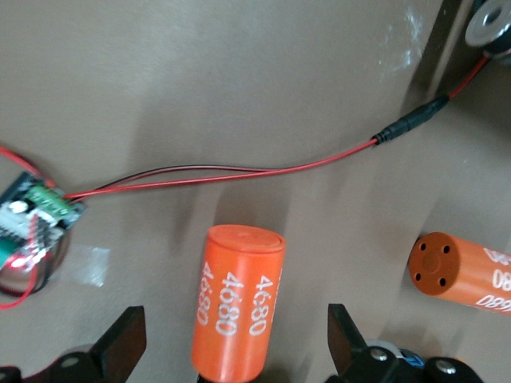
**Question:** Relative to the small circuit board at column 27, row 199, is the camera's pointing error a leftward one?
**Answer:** no

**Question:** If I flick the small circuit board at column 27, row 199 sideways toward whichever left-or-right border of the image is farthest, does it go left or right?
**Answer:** right

